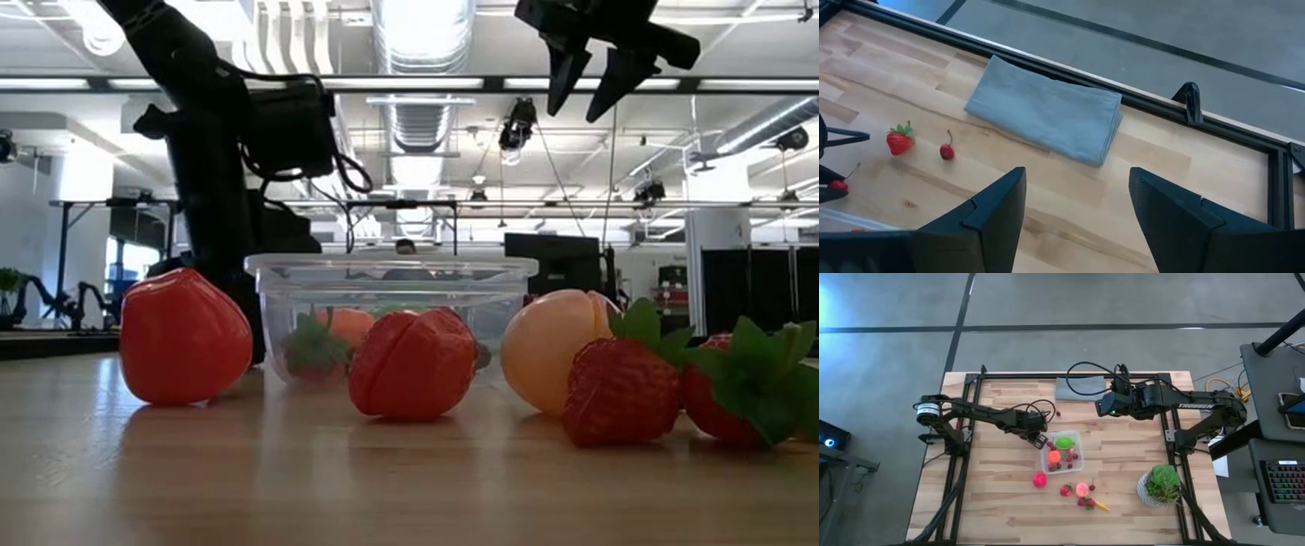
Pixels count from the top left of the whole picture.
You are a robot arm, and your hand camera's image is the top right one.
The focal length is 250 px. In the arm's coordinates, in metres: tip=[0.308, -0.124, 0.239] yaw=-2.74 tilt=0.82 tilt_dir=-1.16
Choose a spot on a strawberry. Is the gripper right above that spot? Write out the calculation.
Strawberry: pixel (899, 139)
Going straight down, the gripper lands at: (1069, 230)
Error right in the image ≈ -0.248 m
Error up in the image ≈ 0.119 m
Image right, in the arm's axes = (cos(yaw), sin(yaw)) = (cos(-2.74), sin(-2.74)) = (-0.920, -0.391)
Image up, in the arm's axes = (-sin(yaw), cos(yaw)) = (0.391, -0.920)
Move = error right × image right + error up × image up = -0.248 × (-0.920, -0.391) + 0.119 × (0.391, -0.920) = (0.275, -0.013) m
New position = tip + move = (0.308, -0.124) + (0.275, -0.013) = (0.583, -0.137) m
Length of the move = √(0.275² + (-0.013)²) = 0.275 m
Lined up (within 0.02 m)? 0.275 ≥ 0.02, so no
